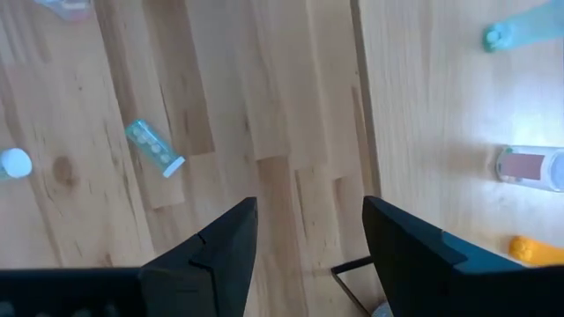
How close are the fingertips to the white cap near 14,158, distance-wise in inches? Digits only. 11.9
